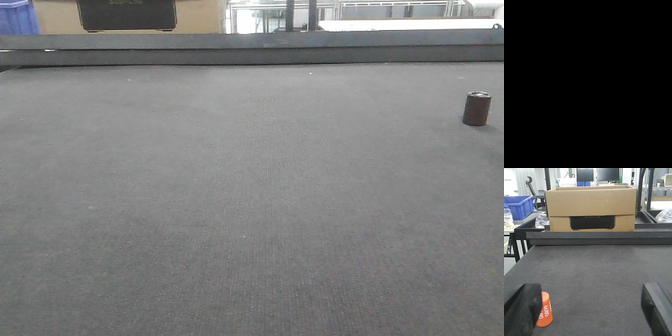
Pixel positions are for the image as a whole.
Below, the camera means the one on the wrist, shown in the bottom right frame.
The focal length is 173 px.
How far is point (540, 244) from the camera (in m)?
0.934
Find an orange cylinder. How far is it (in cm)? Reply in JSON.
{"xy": [545, 310], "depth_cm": 42.6}
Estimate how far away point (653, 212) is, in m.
1.677
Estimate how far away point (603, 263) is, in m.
0.740
